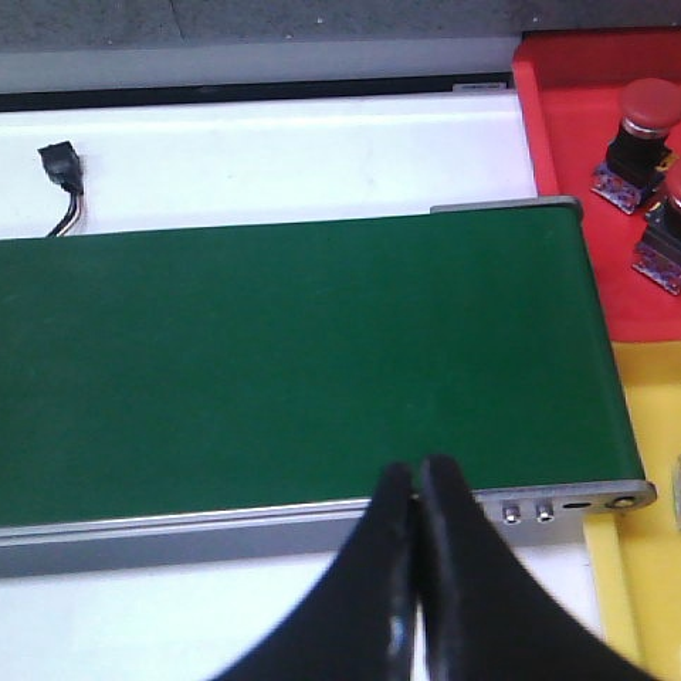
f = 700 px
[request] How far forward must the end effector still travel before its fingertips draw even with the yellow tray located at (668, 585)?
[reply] 6.5 in.
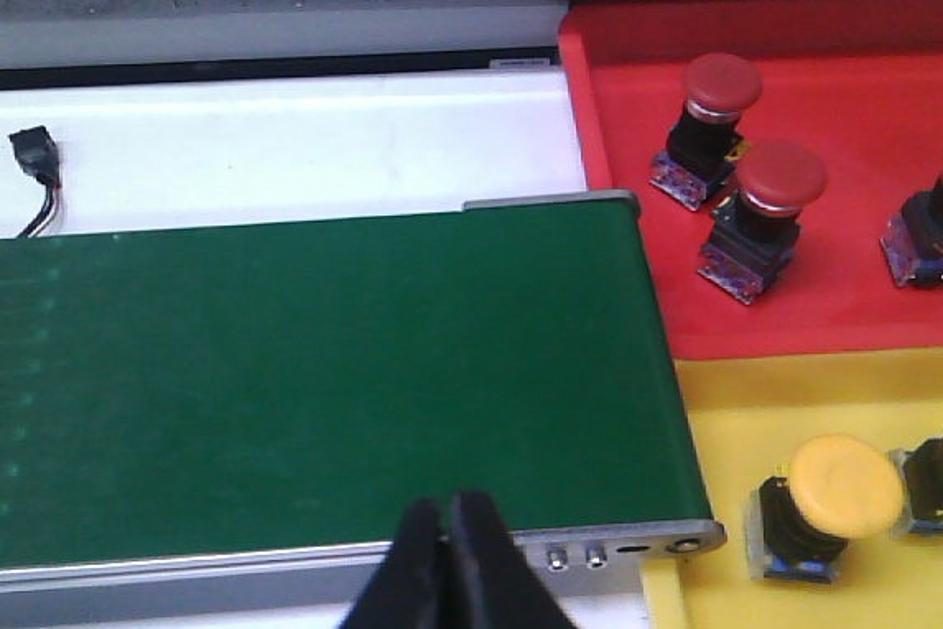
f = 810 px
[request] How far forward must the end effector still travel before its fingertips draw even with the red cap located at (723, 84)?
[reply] 12.1 in.
